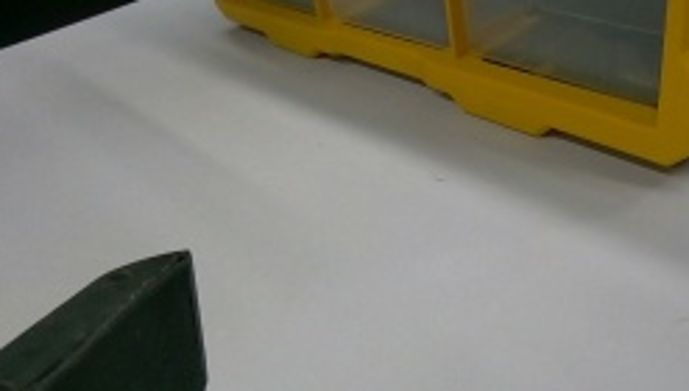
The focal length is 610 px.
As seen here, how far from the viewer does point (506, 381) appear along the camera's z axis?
17.7 centimetres

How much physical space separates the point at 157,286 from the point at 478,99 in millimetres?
241

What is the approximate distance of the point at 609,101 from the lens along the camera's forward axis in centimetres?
24.5

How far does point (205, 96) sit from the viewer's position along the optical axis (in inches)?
15.96

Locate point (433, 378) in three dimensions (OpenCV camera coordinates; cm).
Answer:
(2.8, 5.7, 18.4)

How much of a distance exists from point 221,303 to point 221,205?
0.224ft

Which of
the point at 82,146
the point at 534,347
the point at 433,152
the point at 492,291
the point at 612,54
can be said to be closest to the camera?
the point at 534,347

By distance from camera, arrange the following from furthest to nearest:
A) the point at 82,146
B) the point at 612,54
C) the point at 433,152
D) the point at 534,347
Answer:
1. the point at 82,146
2. the point at 433,152
3. the point at 612,54
4. the point at 534,347

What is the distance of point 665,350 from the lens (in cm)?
17.0

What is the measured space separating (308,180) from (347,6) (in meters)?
0.138

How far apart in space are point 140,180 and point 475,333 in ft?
0.685

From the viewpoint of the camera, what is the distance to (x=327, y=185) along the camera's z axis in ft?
0.949

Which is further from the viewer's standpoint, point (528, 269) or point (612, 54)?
point (612, 54)

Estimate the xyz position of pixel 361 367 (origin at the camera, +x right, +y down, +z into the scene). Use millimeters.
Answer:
(6, 56, 195)

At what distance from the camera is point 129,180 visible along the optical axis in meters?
0.336

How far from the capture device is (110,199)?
0.322m

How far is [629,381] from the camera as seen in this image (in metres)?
0.165

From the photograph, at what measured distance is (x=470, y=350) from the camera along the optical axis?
7.46 inches

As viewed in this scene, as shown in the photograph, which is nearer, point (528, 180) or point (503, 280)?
point (503, 280)

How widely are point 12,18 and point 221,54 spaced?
402mm

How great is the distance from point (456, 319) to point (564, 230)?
0.197 feet

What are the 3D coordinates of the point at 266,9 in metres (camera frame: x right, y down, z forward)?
(-0.052, -0.129, 0.446)

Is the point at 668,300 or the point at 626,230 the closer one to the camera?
the point at 668,300
